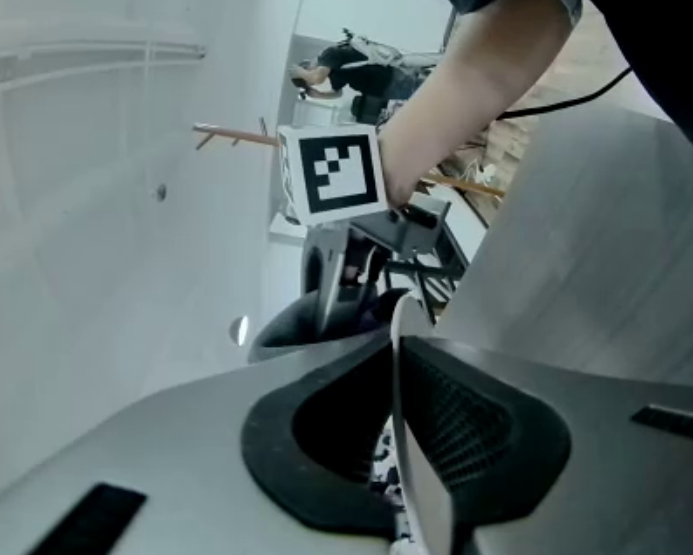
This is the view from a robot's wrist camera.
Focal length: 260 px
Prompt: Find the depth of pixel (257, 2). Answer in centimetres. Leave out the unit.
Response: 239.5

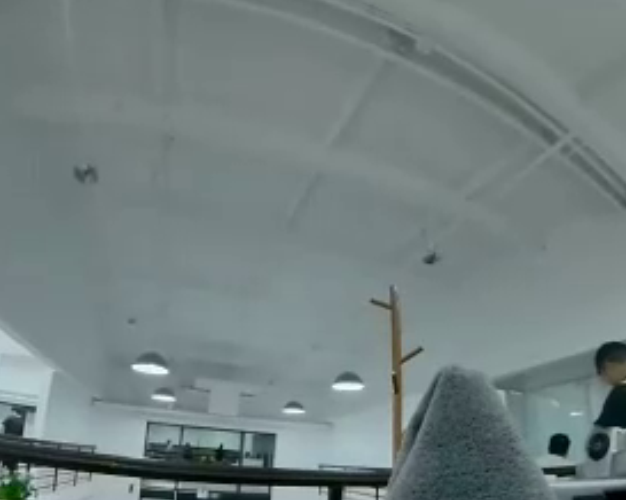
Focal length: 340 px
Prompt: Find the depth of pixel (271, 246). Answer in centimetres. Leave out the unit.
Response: 450.2

